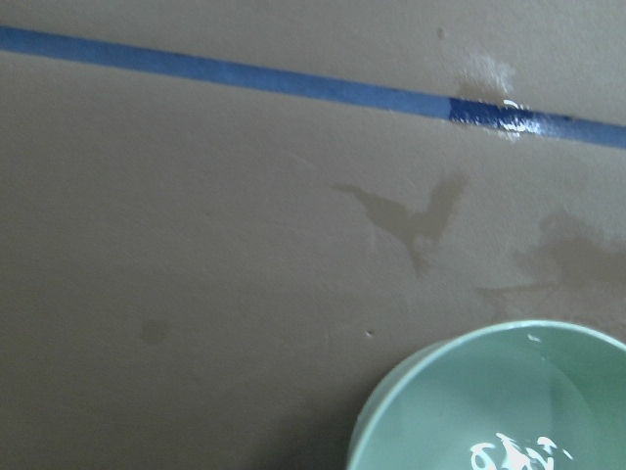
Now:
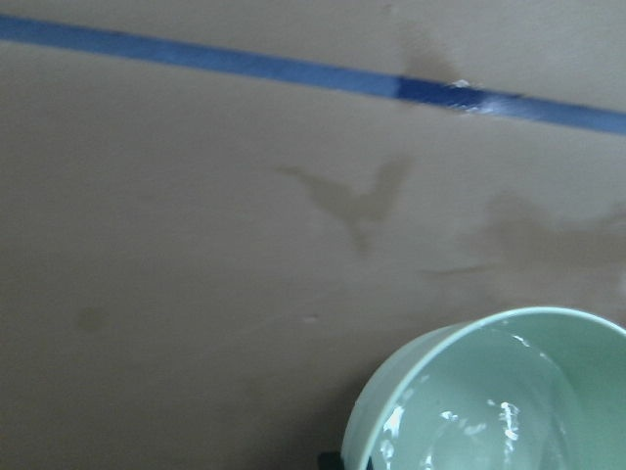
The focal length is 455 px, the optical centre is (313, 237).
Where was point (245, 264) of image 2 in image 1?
[303, 282]
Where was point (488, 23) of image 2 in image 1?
[537, 47]
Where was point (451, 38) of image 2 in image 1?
[501, 61]
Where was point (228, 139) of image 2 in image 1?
[286, 158]
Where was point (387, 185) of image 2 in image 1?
[442, 204]
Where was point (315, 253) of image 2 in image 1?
[371, 271]
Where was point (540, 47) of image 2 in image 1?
[588, 70]
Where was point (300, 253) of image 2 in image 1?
[357, 271]
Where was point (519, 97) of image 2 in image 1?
[569, 118]
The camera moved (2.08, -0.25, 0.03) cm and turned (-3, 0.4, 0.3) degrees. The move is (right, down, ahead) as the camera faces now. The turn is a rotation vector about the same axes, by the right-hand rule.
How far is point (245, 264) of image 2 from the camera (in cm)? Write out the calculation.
In image 1: (303, 282)
Lens distortion: small
Corrected for the turn = (303, 282) rotated by (3, -0.4, -0.3) degrees = (300, 258)
Shift in x = 300 - 245 = 55 px
Pixels from centre = 300 - 313 = -13 px
Depth = (focal length * move right - pixels from centre * move ahead) / shift = (455 * 2.08 - (-13) * 0.03) / 55 = (946.4 - (-0.39)) / 55 = 946.79 / 55 = 17.2 cm
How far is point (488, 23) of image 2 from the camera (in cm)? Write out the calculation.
In image 1: (537, 47)
Lens distortion: small
Corrected for the turn = (537, 47) rotated by (3, -0.4, -0.3) degrees = (537, 18)
Shift in x = 537 - 488 = 49 px
Pixels from centre = 537 - 313 = 224 px
Depth = (focal length * move right - pixels from centre * move ahead) / shift = (455 * 2.08 - 224 * 0.03) / 49 = (946.4 - 6.72) / 49 = 939.68 / 49 = 19.2 cm
